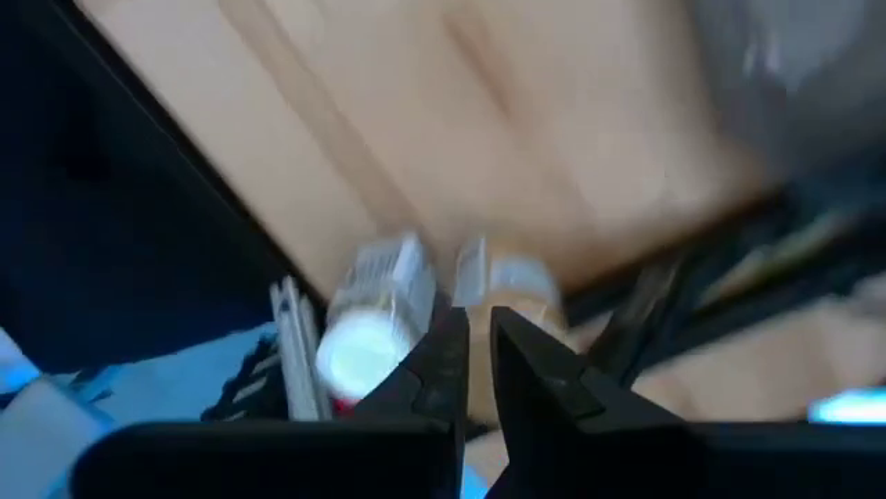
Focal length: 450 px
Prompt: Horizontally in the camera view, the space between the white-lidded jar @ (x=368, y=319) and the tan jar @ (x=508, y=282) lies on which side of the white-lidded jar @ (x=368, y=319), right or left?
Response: Right

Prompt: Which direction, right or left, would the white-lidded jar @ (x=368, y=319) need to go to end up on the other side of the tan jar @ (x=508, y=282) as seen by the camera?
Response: Right

